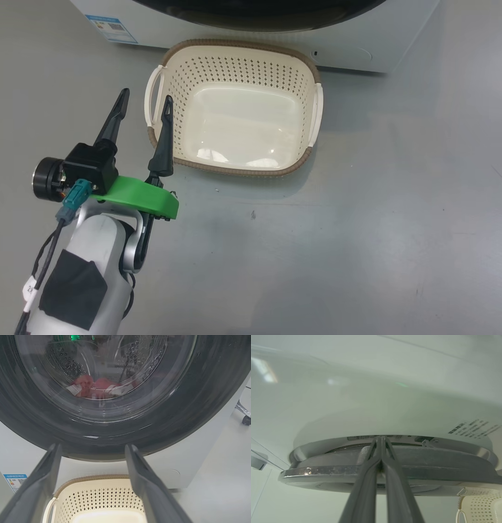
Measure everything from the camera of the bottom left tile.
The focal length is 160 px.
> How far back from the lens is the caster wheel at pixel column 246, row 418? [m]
0.999 meters.
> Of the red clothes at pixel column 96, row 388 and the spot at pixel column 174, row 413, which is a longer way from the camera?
The red clothes at pixel column 96, row 388.
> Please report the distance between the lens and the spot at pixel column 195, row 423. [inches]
12.9 inches.
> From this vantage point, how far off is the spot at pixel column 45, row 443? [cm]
29.7 centimeters.
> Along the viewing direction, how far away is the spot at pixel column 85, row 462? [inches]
15.6 inches.
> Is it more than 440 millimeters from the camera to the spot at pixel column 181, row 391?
Nope.
